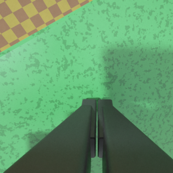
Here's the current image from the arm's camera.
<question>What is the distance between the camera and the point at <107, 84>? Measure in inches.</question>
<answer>Maybe 3.2 in.</answer>
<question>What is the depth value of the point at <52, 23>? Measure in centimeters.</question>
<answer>Its depth is about 6.8 cm.</answer>
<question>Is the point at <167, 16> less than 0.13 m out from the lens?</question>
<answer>Yes.</answer>
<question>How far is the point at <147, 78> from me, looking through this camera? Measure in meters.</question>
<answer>0.085 m from the camera.</answer>
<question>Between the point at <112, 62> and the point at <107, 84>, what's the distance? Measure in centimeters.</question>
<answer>The distance is about 1.4 cm.</answer>
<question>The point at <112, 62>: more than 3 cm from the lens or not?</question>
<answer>Yes.</answer>
